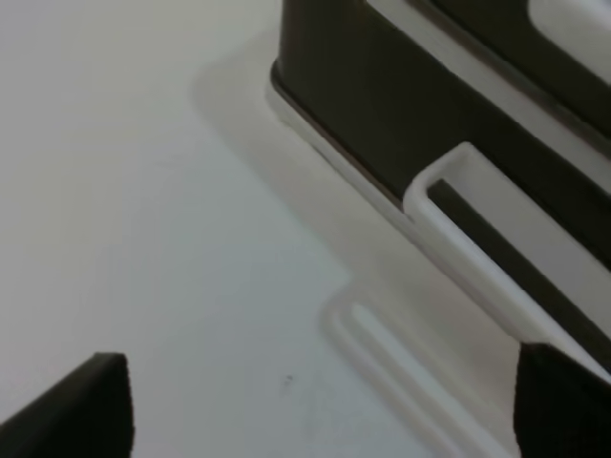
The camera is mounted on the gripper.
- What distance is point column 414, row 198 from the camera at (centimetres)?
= 19.7
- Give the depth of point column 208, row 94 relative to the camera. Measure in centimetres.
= 28.9
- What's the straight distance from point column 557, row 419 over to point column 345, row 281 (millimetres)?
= 155
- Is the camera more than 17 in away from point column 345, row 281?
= no
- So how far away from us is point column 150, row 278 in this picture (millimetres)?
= 244
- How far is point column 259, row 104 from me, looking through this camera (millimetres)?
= 291
